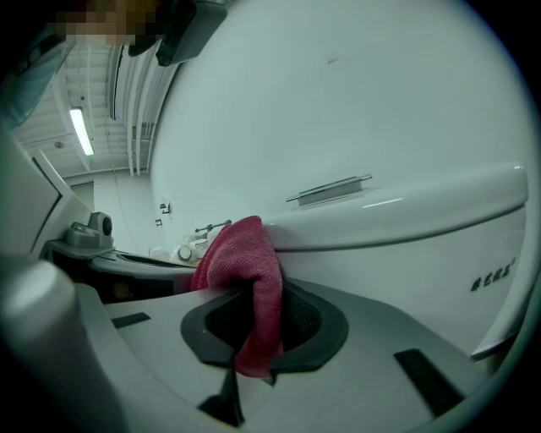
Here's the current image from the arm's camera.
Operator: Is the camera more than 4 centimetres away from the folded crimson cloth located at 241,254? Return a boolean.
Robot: True
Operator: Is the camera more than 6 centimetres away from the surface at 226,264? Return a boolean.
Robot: True
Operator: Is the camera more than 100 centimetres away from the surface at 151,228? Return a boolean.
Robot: True
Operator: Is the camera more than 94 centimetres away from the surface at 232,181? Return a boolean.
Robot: False
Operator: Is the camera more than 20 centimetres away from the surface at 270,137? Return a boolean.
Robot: True
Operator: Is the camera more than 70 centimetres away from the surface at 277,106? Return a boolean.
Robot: False
